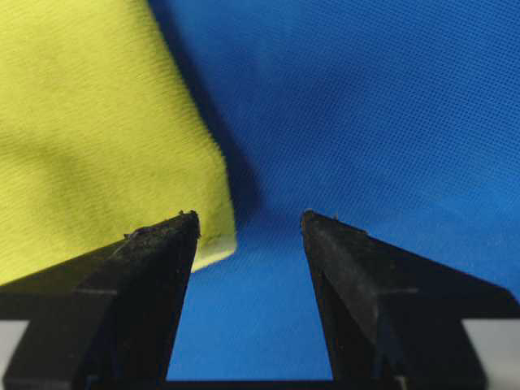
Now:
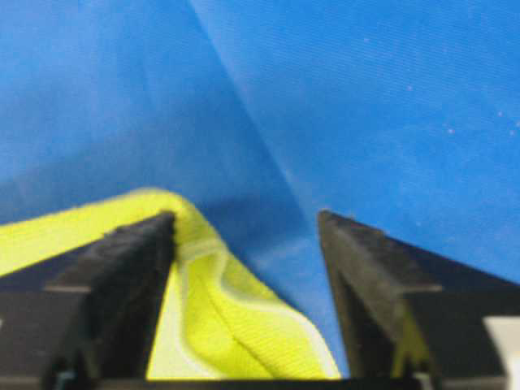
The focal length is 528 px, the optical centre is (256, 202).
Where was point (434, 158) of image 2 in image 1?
out of view
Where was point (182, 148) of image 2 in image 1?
out of view
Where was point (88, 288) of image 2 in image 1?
on the gripper
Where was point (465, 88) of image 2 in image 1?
out of view
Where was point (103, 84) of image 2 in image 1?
out of view
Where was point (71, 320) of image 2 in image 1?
on the gripper
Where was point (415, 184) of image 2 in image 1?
out of view
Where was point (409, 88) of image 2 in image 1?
out of view
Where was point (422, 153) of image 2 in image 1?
out of view
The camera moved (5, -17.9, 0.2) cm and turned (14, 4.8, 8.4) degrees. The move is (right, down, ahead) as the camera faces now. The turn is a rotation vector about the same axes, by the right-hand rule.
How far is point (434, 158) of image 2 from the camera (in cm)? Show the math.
Same point in image 1: out of view, so can't triangulate
Depth by eye ~ 24.4 cm
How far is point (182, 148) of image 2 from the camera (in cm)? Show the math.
Same point in image 1: out of view, so can't triangulate
Depth by eye ~ 23.5 cm
